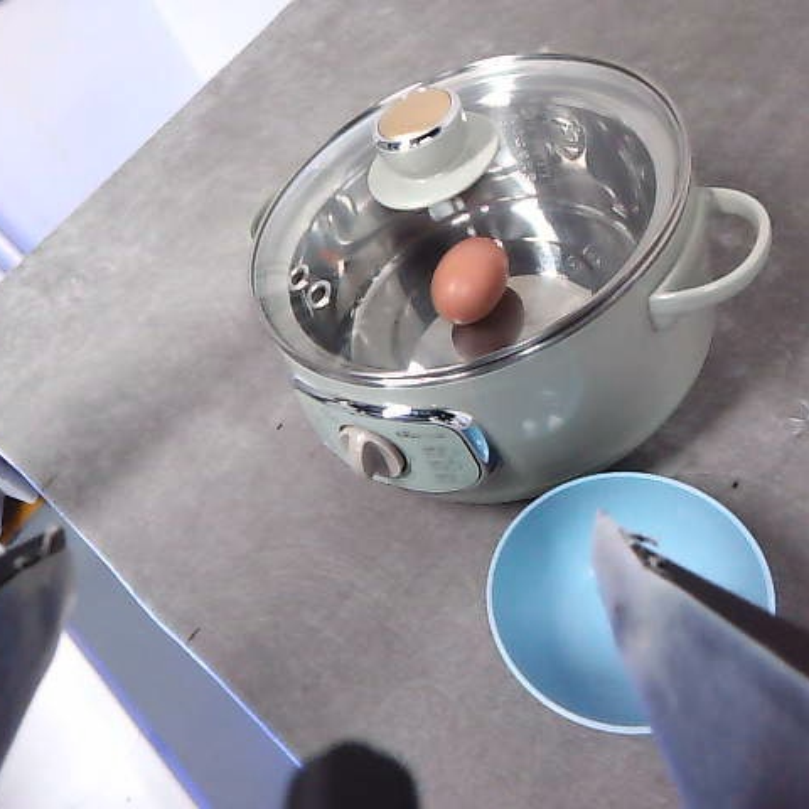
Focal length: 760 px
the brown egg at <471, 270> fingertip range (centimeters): 33.3
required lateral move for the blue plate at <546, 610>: right
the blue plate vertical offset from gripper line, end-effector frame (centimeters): 16.3 down
